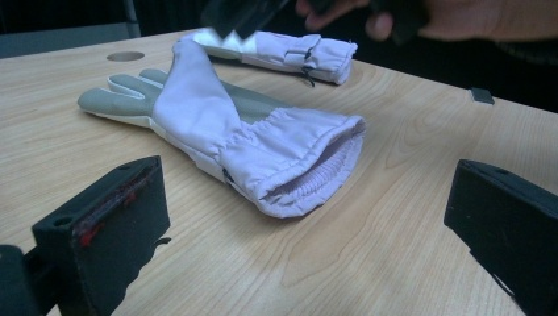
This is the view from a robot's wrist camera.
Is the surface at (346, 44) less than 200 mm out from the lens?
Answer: no
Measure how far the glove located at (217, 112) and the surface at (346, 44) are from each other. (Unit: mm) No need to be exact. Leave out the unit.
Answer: 253
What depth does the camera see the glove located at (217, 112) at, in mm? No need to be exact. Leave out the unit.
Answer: 208
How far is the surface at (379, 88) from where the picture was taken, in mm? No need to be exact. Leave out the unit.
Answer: 355
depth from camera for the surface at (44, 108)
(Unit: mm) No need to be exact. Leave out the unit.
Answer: 269
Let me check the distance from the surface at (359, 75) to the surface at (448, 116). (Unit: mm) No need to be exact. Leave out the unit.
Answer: 133
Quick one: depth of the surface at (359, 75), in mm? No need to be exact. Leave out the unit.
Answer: 391
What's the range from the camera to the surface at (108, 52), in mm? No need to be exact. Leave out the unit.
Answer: 422
